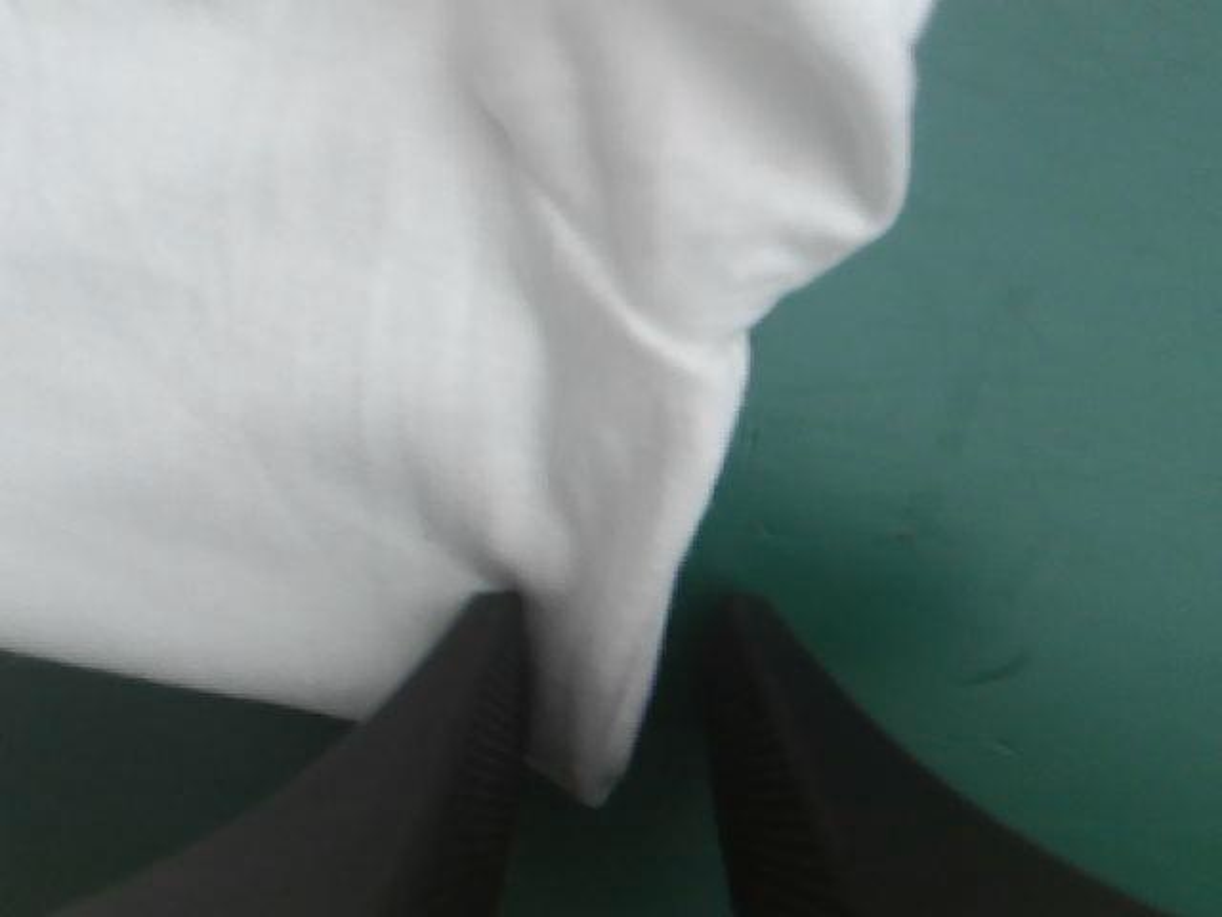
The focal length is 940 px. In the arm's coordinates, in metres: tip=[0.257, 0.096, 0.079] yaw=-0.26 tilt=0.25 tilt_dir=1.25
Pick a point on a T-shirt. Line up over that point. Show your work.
T-shirt: pixel (344, 287)
Going straight down, the gripper lands at: (619, 661)
Offset right in the image ~ -0.033 m
Offset up in the image ~ 0.047 m
Image right, in the arm's axes = (cos(yaw), sin(yaw)) = (cos(-0.26), sin(-0.26)) = (0.966, -0.257)
Image up, in the arm's axes = (-sin(yaw), cos(yaw)) = (0.257, 0.966)
Move = offset right * image right + offset up * image up = -0.033 * (0.966, -0.257) + 0.047 * (0.257, 0.966) = (-0.020, 0.054) m
New position = tip + move = (0.257, 0.096) + (-0.020, 0.054) = (0.237, 0.150) m
Distance to move = sqrt((-0.020)**2 + 0.054**2) = 0.058 m
Lined up before moving (within 0.02 m)? 0.058 >= 0.02, so no
